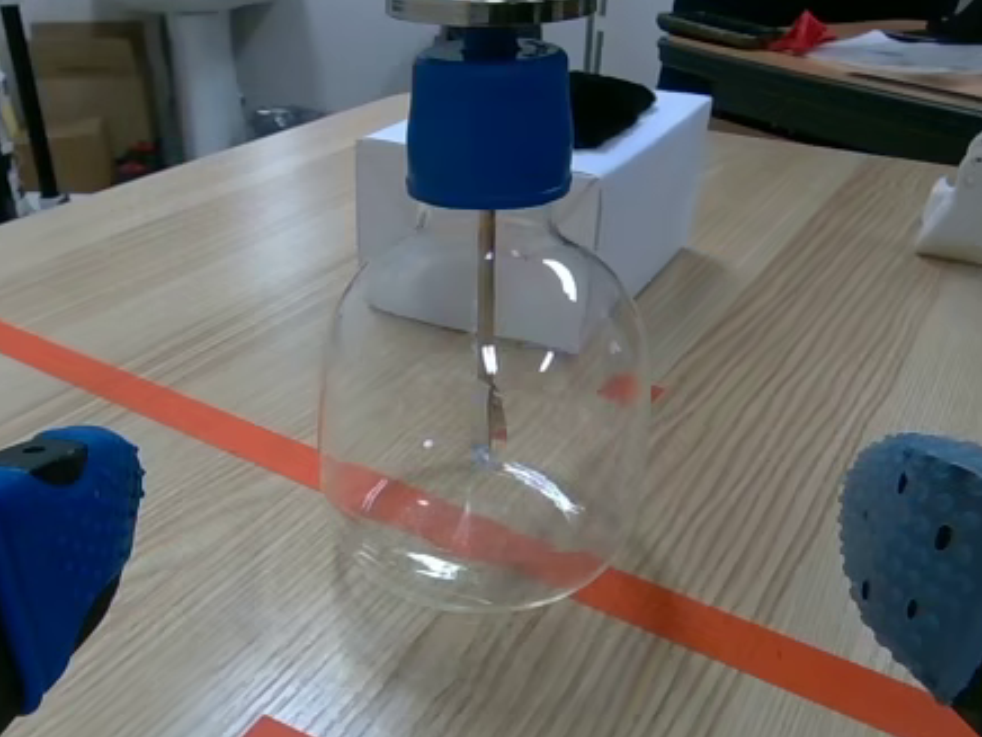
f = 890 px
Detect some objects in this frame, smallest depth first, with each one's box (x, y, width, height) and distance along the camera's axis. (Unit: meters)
- clear glass bottle: [320, 207, 329, 402], 0.214 m
- white box: [356, 92, 356, 260], 0.366 m
- red cloth: [768, 11, 68, 45], 0.866 m
- cardboard box: [14, 117, 101, 77], 1.947 m
- cardboard box: [29, 23, 129, 130], 1.994 m

